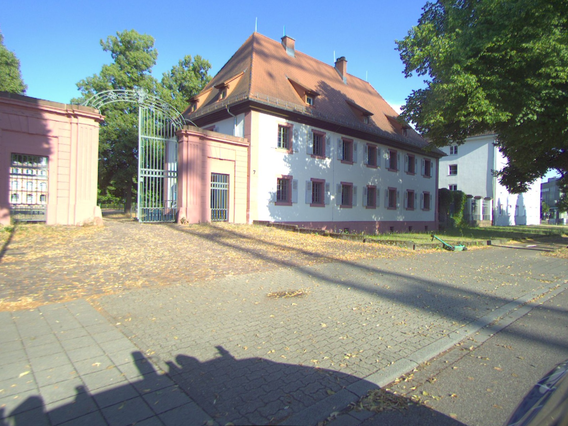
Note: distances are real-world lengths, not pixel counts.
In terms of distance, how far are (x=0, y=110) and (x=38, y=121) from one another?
1.13 metres

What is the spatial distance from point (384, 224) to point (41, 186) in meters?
22.9

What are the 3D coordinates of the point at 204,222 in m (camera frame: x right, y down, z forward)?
(-3.78, 0.44, 16.47)

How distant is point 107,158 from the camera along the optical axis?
107ft

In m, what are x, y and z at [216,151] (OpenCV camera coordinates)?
(-3.41, -2.98, 17.53)

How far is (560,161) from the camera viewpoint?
2351 cm

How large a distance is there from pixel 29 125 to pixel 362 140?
20349mm

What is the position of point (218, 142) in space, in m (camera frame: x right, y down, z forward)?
(-3.32, -3.42, 17.64)

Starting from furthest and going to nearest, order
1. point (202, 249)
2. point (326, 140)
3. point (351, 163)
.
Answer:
1. point (351, 163)
2. point (326, 140)
3. point (202, 249)

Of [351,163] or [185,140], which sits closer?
[185,140]

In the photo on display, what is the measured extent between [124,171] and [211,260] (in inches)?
1003

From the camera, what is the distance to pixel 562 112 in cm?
1453

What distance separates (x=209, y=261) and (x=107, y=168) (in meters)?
28.7

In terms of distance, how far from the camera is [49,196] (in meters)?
12.6

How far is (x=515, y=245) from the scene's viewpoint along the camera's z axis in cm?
1705

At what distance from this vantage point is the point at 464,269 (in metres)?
9.06

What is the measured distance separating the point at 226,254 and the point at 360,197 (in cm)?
1827

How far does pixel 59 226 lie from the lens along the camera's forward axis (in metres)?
12.4

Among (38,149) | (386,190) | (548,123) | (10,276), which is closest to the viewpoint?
(10,276)

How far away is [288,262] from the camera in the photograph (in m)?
8.41

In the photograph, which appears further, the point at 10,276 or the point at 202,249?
the point at 202,249

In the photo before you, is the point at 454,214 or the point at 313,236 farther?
the point at 454,214

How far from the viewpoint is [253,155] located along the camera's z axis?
18834 millimetres
